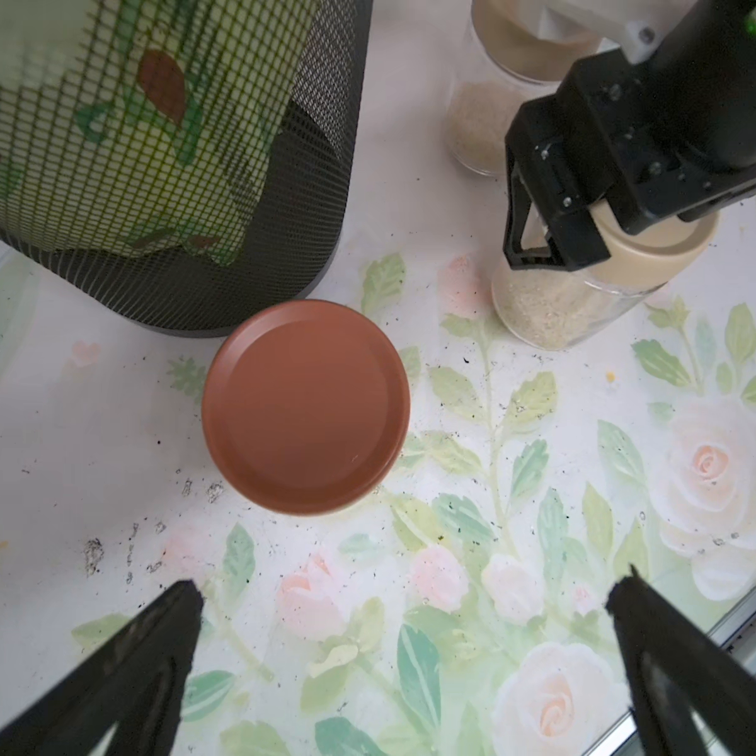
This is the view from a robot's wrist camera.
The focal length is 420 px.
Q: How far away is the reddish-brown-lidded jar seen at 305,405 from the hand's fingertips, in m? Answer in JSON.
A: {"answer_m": 0.090}
